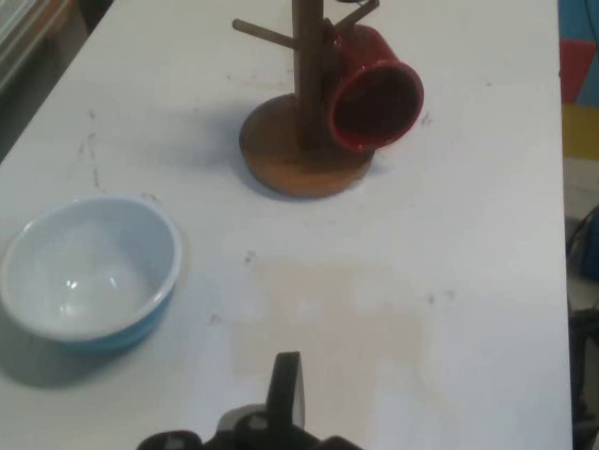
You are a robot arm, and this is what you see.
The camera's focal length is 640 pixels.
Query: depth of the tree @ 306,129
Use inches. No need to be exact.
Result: 26 in.
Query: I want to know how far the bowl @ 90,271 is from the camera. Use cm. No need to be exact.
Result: 58 cm.
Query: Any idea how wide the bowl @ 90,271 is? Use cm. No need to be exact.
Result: 14 cm.
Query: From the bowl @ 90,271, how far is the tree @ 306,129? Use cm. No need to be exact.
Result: 25 cm.
